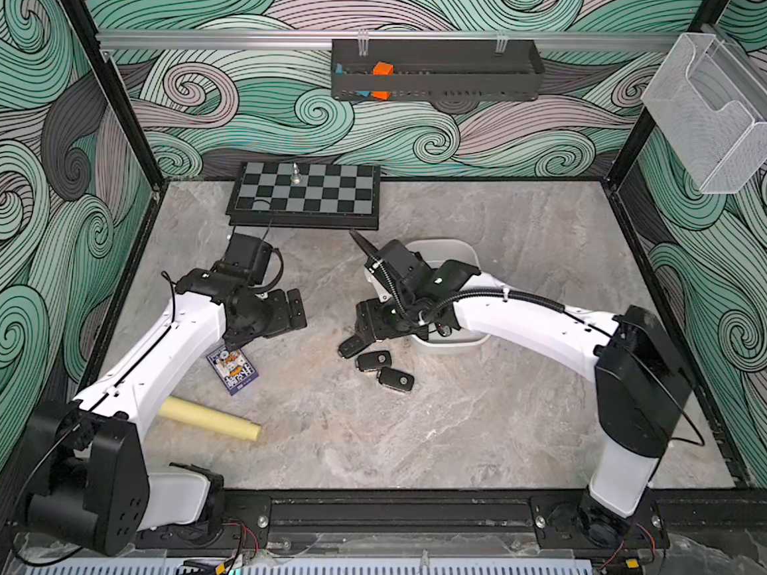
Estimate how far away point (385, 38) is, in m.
0.956
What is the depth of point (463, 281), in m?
0.614
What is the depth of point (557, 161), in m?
1.244
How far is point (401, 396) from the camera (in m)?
0.880
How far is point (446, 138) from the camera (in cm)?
119.8
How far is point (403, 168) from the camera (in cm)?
125.8
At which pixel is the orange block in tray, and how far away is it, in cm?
(380, 67), 88.9 cm
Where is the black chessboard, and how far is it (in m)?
(333, 195), 1.153 m
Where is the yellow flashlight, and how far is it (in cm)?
(186, 413), 84.1 cm
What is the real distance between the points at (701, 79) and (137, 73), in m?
1.162
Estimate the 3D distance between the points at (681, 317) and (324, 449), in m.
0.791
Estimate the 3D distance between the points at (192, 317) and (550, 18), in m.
0.862
